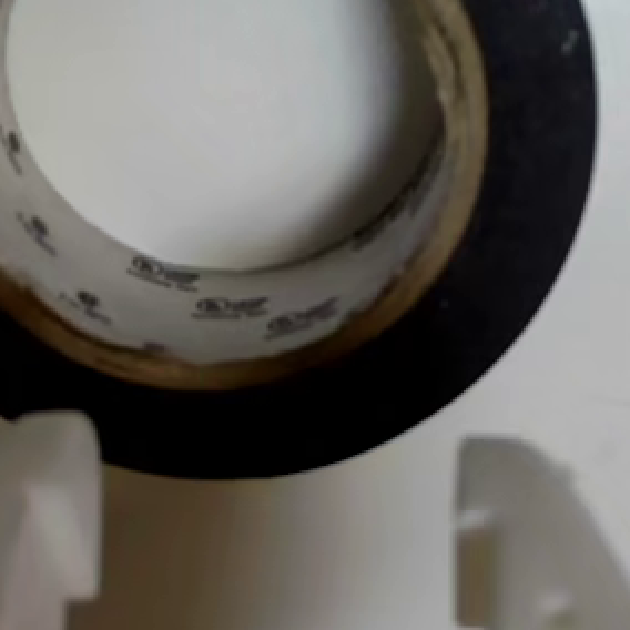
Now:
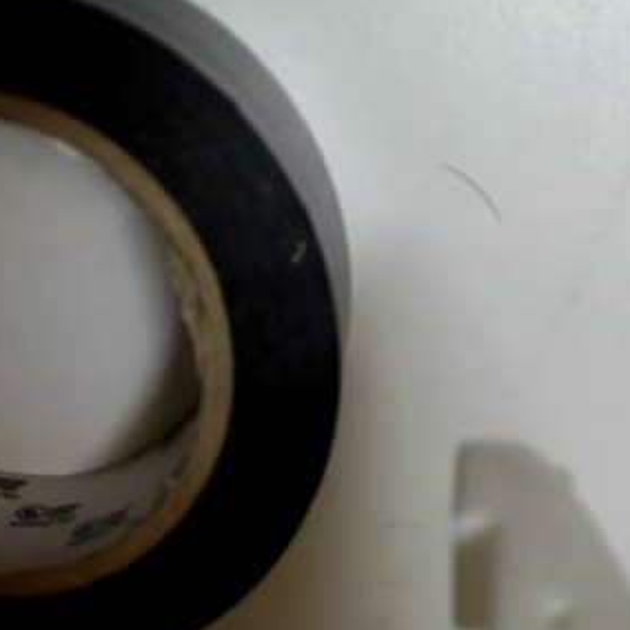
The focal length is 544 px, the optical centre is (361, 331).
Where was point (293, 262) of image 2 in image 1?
moved
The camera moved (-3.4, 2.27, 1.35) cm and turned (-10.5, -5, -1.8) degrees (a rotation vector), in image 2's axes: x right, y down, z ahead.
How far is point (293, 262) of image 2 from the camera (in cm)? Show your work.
Same point in image 1: it moved, so can't triangulate
Depth by eye ~ 9.1 cm
